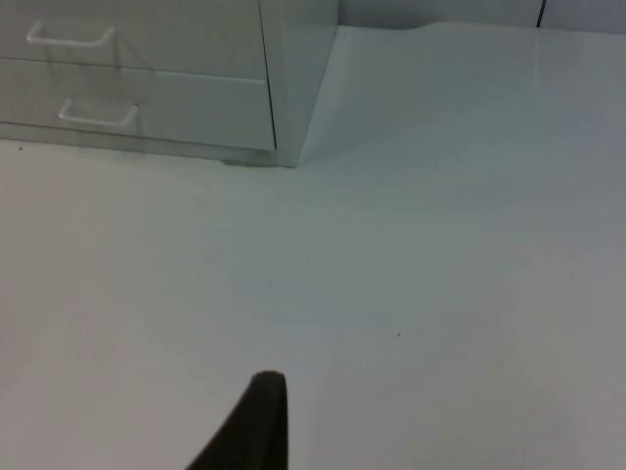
the spot at column 365, row 15/the cabinet near column 293, row 68 farther from lens - the spot at column 365, row 15
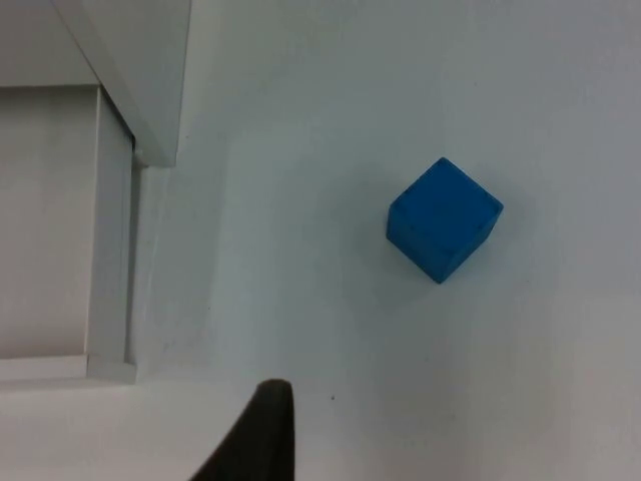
the spot at column 240, row 155/the blue block near column 443, row 219 farther from lens - the spot at column 240, row 155
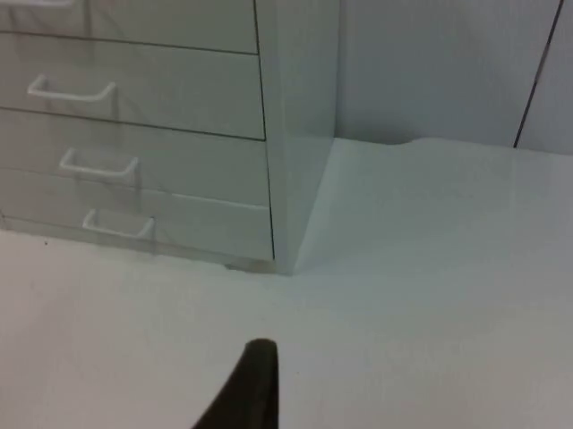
the handles near column 99, row 171/the spot at column 561, row 74 farther from lens - the spot at column 561, row 74
